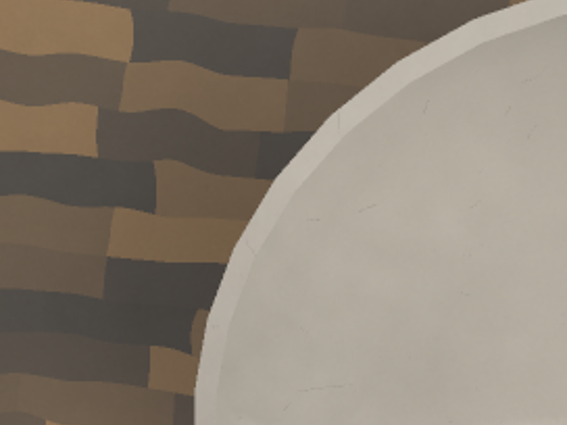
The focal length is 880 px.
How far back from the lens is the point at (488,346)?

The point at (488,346) appears at a camera distance of 15.4 centimetres.

What is the Euclidean distance between the point at (359,313) and the point at (26,259)?

Taking depth into account, the point at (359,313) and the point at (26,259) are 6.1 centimetres apart.

Could you work out the distance between the point at (38,111) and the point at (436,423)?

The point at (38,111) and the point at (436,423) sit about 8.9 centimetres from each other.

